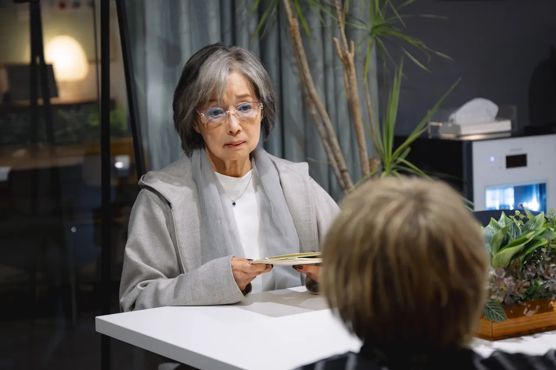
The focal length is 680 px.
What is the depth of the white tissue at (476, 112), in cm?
357.0
